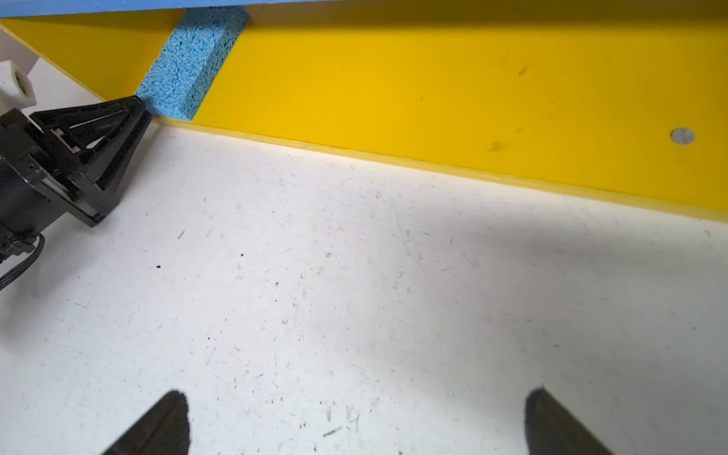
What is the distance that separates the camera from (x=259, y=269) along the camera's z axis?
0.274 meters

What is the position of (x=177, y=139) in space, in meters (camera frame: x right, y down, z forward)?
(-0.180, -0.079, 0.357)

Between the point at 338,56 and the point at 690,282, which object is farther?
the point at 338,56

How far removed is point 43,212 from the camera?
0.963 ft

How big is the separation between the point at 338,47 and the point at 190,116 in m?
0.148

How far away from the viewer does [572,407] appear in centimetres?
18.8

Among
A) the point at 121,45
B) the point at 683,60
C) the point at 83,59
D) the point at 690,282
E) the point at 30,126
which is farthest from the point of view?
the point at 121,45

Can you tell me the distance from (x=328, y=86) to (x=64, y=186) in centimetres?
22.0

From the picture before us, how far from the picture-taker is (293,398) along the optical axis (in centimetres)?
23.5

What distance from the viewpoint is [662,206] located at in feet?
0.637

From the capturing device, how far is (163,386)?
26.9 cm

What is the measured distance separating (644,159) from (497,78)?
0.307ft

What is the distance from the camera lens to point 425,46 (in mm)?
273

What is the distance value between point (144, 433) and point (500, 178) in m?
0.204

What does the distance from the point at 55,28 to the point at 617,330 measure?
1.510 feet

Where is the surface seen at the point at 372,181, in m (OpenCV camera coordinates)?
(0.006, -0.031, 0.265)

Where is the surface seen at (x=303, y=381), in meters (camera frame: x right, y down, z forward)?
(-0.036, 0.085, 0.236)

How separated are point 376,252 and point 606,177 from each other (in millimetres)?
134

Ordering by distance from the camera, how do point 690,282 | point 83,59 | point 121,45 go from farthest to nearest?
1. point 121,45
2. point 83,59
3. point 690,282

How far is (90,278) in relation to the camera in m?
0.332

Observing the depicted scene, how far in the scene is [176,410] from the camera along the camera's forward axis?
92 mm

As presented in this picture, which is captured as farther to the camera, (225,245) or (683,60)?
(225,245)
